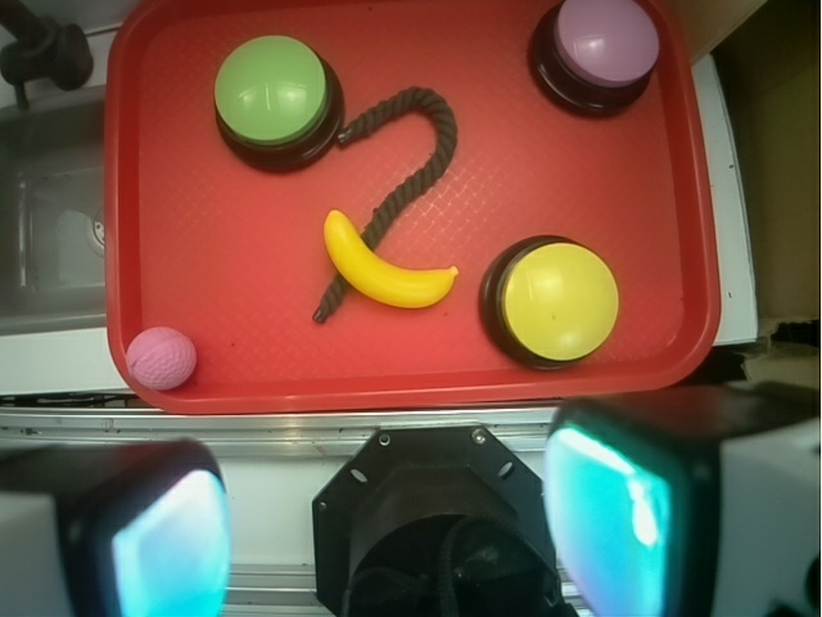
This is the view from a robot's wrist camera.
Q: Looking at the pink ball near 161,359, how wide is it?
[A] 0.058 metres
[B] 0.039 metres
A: [B] 0.039 metres
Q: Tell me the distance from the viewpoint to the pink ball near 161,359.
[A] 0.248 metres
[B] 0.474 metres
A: [A] 0.248 metres
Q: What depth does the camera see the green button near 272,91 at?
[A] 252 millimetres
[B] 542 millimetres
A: [A] 252 millimetres
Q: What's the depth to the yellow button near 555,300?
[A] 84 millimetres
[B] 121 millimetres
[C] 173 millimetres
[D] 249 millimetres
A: [D] 249 millimetres
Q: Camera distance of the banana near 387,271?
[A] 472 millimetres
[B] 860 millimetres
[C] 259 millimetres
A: [C] 259 millimetres
